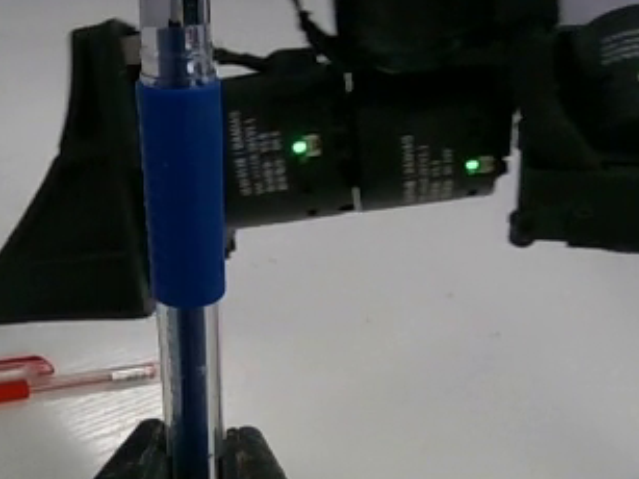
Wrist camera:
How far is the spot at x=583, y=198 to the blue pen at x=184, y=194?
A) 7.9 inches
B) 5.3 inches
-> A) 7.9 inches
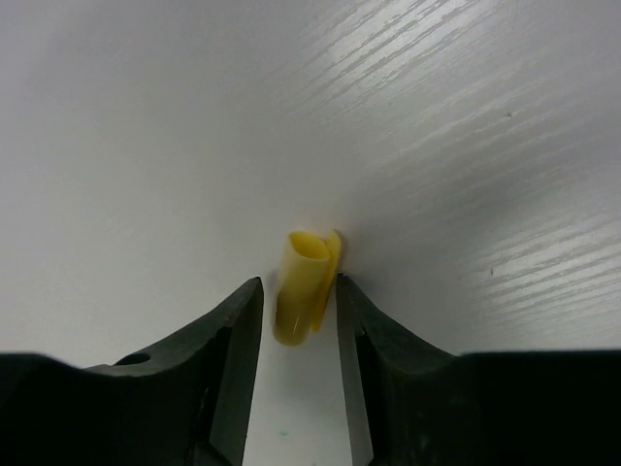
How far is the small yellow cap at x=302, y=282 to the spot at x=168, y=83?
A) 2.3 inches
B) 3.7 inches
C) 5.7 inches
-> B) 3.7 inches
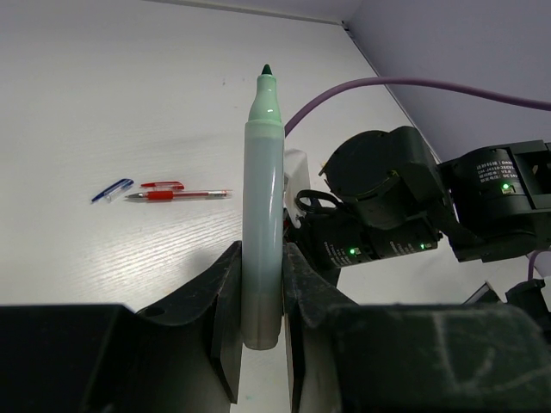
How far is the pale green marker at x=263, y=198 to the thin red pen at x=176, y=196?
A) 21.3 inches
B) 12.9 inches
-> B) 12.9 inches
